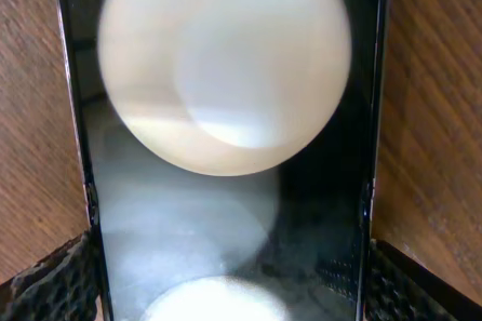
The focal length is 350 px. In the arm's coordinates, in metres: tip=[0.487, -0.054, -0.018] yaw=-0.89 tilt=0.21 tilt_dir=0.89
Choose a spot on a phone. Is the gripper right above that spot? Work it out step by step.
Phone: at (257, 236)
Spot straight below the gripper: (234, 258)
Offset right in the picture ~ 0.006 m
Offset up in the picture ~ 0.008 m
Picture right, in the arm's axes = (cos(yaw), sin(yaw)) = (cos(-0.89), sin(-0.89)) = (0.629, -0.777)
Picture up, in the arm's axes = (-sin(yaw), cos(yaw)) = (0.777, 0.629)
Move = offset right * picture right + offset up * picture up = 0.006 * (0.629, -0.777) + 0.008 * (0.777, 0.629) = (0.010, 0.000) m
New position = tip + move = (0.487, -0.054) + (0.010, 0.000) = (0.497, -0.054) m
Distance to move = sqrt(0.010**2 + 0.000**2) = 0.010 m
Lined up (within 0.02 m)? 0.010 < 0.02, so yes
